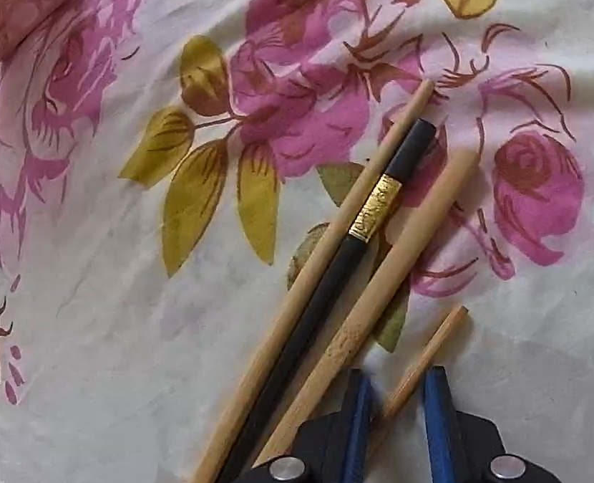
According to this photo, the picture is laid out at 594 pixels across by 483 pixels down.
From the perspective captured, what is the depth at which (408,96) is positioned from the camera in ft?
0.433

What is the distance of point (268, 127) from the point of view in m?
0.142

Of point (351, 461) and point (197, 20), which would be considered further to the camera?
point (197, 20)

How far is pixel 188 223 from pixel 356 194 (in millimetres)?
57

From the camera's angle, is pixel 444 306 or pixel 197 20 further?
pixel 197 20

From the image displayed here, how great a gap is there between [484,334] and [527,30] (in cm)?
10.5

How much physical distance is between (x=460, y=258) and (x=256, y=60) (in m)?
0.098

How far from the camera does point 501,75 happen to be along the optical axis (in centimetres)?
12.5

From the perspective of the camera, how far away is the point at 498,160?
4.79 inches

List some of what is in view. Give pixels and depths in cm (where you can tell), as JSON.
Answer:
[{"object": "gold band", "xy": [366, 226]}, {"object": "thin wooden chopstick", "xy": [431, 352], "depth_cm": 11.6}]

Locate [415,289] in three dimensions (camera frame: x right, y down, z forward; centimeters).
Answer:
(3.4, 1.4, 12.2)

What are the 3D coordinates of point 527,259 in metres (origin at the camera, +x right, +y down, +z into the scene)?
(0.066, 0.005, 0.115)

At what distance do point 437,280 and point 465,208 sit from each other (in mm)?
23

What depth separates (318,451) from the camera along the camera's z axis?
3.24 inches

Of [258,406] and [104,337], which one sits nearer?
[258,406]

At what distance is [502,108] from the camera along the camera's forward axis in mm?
124

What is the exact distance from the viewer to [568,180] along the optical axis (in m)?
0.115

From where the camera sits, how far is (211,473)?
12.6cm
